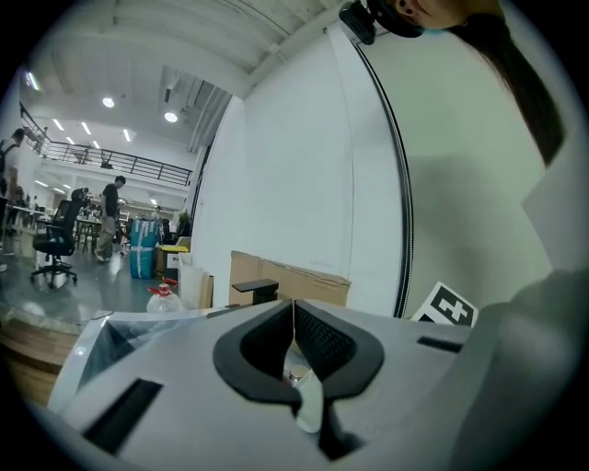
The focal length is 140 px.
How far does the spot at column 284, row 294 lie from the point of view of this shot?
The spot at column 284, row 294 has a depth from the camera of 14.4 inches.
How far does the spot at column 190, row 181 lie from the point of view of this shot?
The spot at column 190, row 181 has a depth from the camera of 206.2 inches.
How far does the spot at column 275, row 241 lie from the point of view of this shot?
The spot at column 275, row 241 has a depth from the camera of 18.0 inches.
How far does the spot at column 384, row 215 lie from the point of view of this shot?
The spot at column 384, row 215 has a depth from the camera of 9.0 inches.
